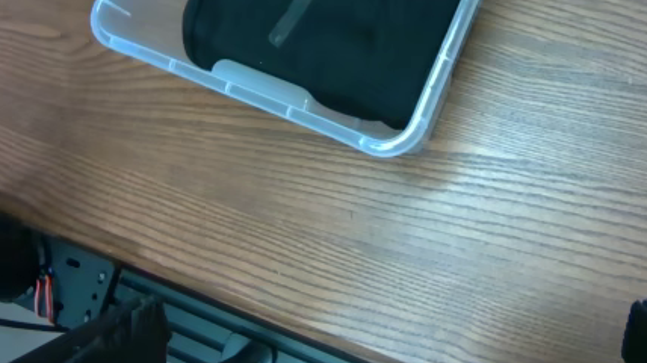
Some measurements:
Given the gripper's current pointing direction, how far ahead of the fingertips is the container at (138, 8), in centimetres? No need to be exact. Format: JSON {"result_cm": 34}
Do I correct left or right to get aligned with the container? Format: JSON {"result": "left"}
